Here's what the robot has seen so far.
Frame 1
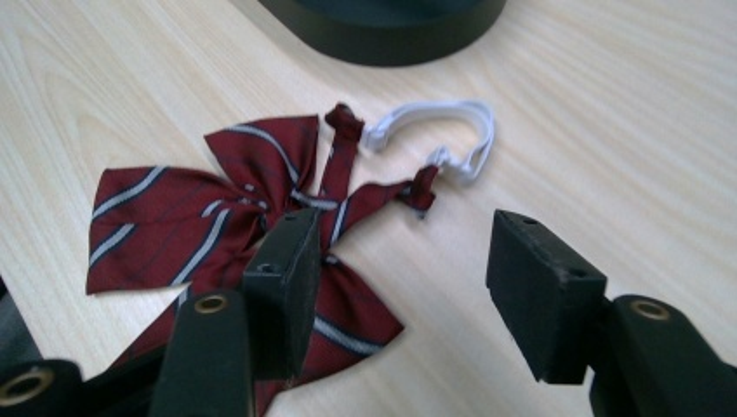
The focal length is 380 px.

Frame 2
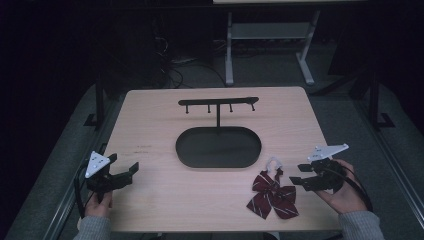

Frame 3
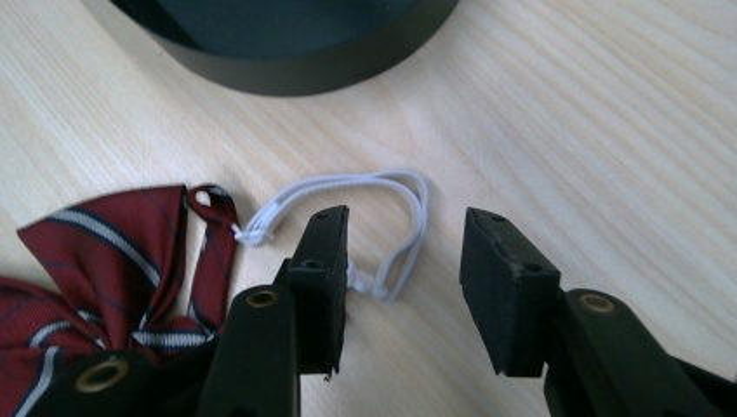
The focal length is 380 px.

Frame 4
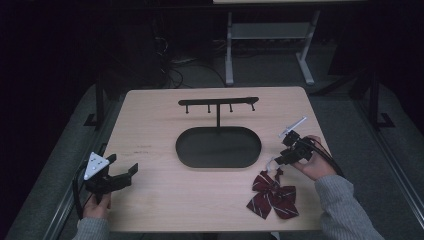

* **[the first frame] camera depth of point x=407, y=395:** 0.153 metres
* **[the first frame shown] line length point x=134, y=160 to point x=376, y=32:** 0.145 metres
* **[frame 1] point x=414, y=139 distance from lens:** 0.198 metres
